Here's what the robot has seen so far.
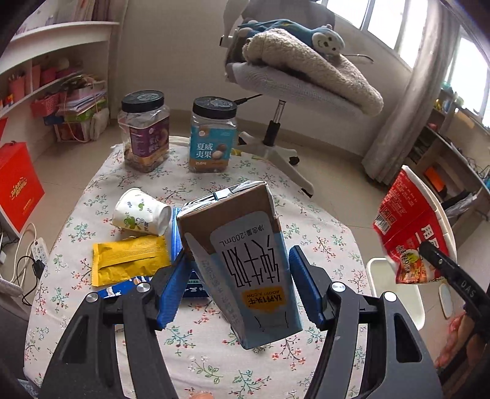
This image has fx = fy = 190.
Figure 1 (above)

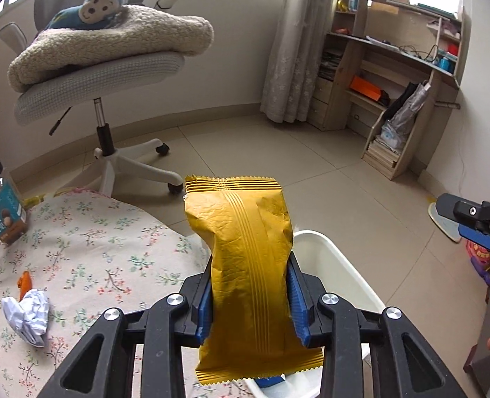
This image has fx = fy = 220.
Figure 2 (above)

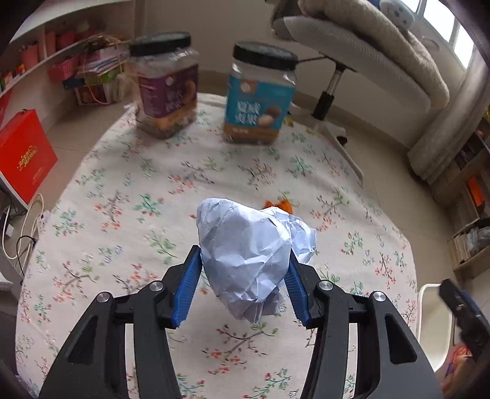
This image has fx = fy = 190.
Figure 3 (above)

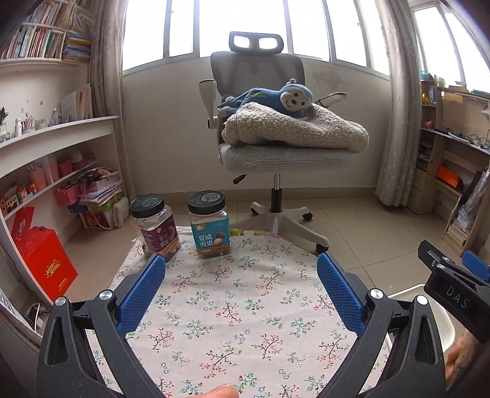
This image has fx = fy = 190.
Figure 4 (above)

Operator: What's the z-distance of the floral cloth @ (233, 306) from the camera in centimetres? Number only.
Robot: 35.6
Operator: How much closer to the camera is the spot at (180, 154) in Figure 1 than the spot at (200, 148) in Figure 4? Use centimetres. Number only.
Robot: 79.6
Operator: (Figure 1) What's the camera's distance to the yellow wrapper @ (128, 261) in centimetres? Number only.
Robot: 23.1
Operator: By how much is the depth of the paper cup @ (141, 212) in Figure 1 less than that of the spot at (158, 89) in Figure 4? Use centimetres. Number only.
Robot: 79.5
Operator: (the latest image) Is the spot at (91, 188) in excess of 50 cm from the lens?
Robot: yep
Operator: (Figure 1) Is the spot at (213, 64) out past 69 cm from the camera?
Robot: yep
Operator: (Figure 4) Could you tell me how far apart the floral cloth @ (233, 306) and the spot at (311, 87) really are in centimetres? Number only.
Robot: 136.2
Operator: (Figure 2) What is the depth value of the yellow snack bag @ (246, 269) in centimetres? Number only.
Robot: 9.1
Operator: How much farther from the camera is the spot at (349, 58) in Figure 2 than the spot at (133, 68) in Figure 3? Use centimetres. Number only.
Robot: 89.5
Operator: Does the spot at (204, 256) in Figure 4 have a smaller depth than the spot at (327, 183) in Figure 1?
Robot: yep
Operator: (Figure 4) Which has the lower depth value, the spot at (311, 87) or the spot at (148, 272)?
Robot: spot at (148, 272)
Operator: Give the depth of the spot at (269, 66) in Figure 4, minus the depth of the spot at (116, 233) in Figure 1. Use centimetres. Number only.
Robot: 57.3
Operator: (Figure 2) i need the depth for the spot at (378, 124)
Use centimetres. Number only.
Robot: 102.0
